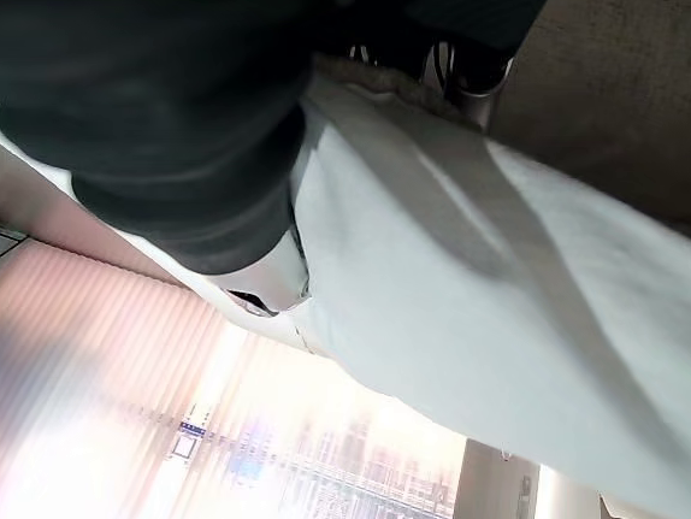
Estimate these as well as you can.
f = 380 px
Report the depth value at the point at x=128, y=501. 170.9 centimeters
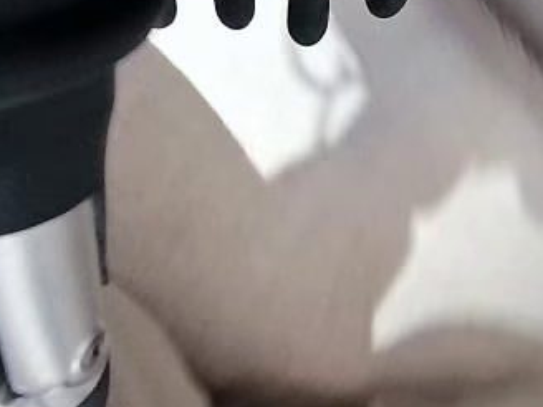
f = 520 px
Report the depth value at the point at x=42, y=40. 6.0 centimeters
